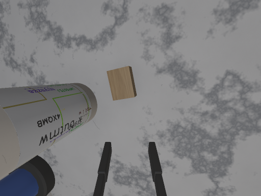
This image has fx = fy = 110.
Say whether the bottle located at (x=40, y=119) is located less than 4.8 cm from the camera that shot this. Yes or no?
no

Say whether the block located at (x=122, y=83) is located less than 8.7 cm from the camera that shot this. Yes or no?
no

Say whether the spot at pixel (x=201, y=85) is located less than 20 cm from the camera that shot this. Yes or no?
yes

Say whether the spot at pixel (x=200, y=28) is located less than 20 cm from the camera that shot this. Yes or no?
yes

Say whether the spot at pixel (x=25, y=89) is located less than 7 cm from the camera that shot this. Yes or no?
no

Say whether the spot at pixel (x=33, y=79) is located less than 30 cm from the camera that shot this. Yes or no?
yes

